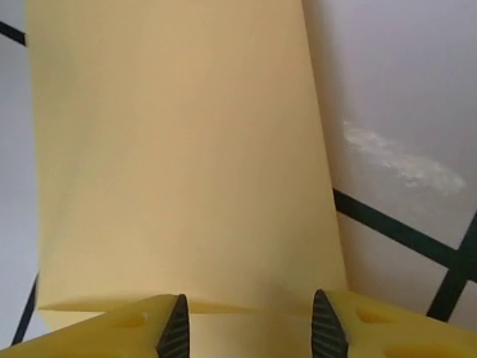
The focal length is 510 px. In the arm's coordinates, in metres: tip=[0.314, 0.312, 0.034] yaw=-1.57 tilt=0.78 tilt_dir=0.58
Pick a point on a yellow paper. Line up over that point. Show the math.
Yellow paper: at (182, 158)
Where the gripper would land: (293, 303)
Error right in the image ~ -0.028 m
Error up in the image ~ 0.033 m
Image right, in the arm's axes = (cos(yaw), sin(yaw)) = (cos(-1.57), sin(-1.57)) = (0.001, -1.000)
Image up, in the arm's axes = (-sin(yaw), cos(yaw)) = (1.000, 0.001)
Move = error right * image right + error up * image up = -0.028 * (0.001, -1.000) + 0.033 * (1.000, 0.001) = (0.033, 0.028) m
Goal = tip + move = (0.314, 0.312) + (0.033, 0.028) = (0.347, 0.340) m
Distance to move = sqrt(0.033**2 + 0.028**2) = 0.043 m
Lined up to begin with (within 0.02 m)? 0.043 >= 0.02, so no
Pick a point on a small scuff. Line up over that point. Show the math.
Small scuff: at (418, 171)
Where the gripper would land: (293, 303)
Error right in the image ~ 0.028 m
Error up in the image ~ 0.027 m
Image right, in the arm's axes = (cos(yaw), sin(yaw)) = (cos(-1.57), sin(-1.57)) = (0.001, -1.000)
Image up, in the arm's axes = (-sin(yaw), cos(yaw)) = (1.000, 0.001)
Move = error right * image right + error up * image up = 0.028 * (0.001, -1.000) + 0.027 * (1.000, 0.001) = (0.027, -0.028) m
Goal = tip + move = (0.314, 0.312) + (0.027, -0.028) = (0.341, 0.284) m
Distance to move = sqrt(0.027**2 + (-0.028)**2) = 0.039 m
Lined up to begin with (within 0.02 m)? 0.039 >= 0.02, so no
